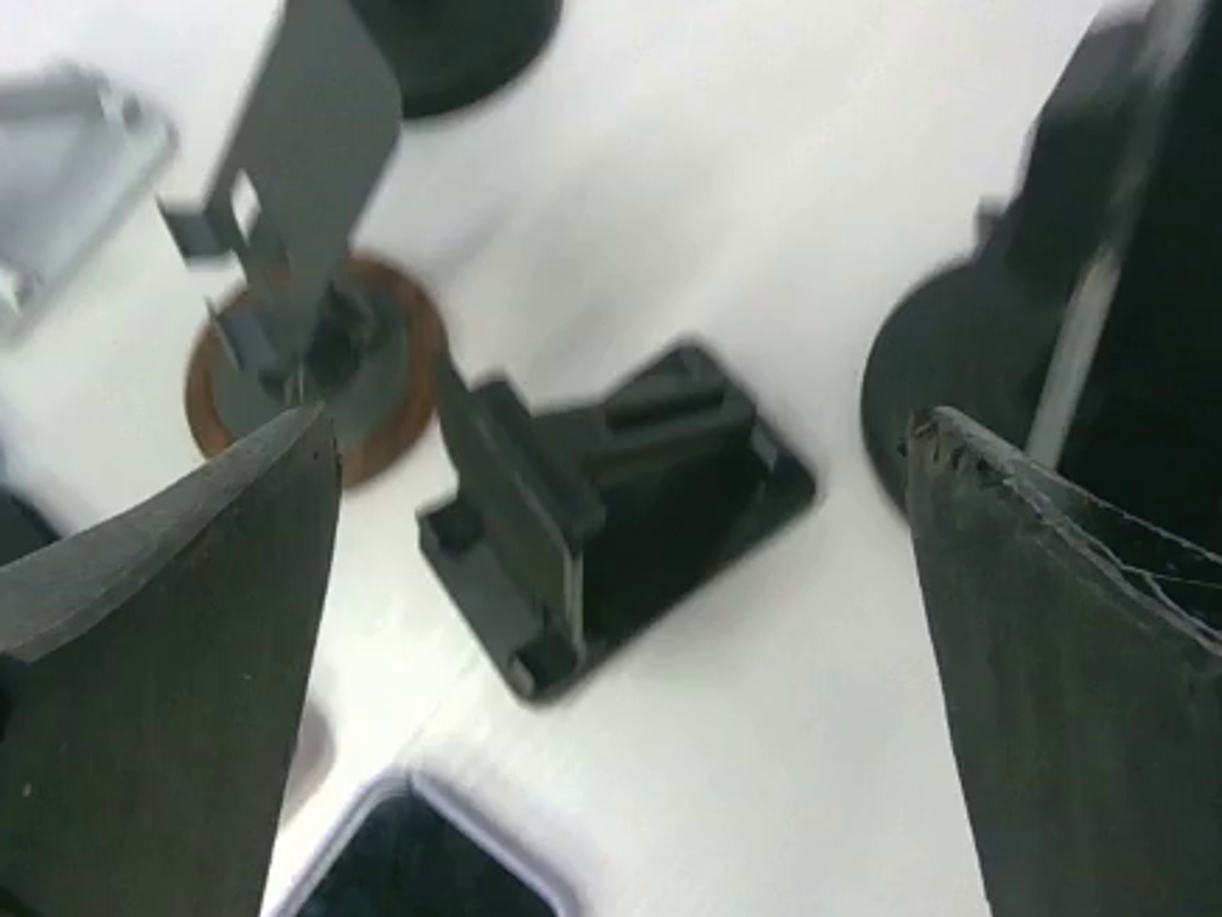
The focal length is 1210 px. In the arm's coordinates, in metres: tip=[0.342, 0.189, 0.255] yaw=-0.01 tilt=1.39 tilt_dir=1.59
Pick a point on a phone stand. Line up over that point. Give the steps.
Phone stand: pixel (57, 138)
Going straight down, the gripper lands at: (722, 738)
Gap right in the image ≈ -0.257 m
Gap up in the image ≈ 0.228 m
Image right, in the arm's axes = (cos(yaw), sin(yaw)) = (cos(-0.01), sin(-0.01)) = (1.000, -0.010)
Image up, in the arm's axes = (-sin(yaw), cos(yaw)) = (0.010, 1.000)
Move = gap right × image right + gap up × image up = -0.257 × (1.000, -0.010) + 0.228 × (0.010, 1.000) = (-0.255, 0.231) m
Goal = tip + move = (0.342, 0.189) + (-0.255, 0.231) = (0.087, 0.420) m
Length of the move = √((-0.255)² + 0.231²) = 0.344 m
Lined up to begin with (within 0.02 m)? 0.344 ≥ 0.02, so no
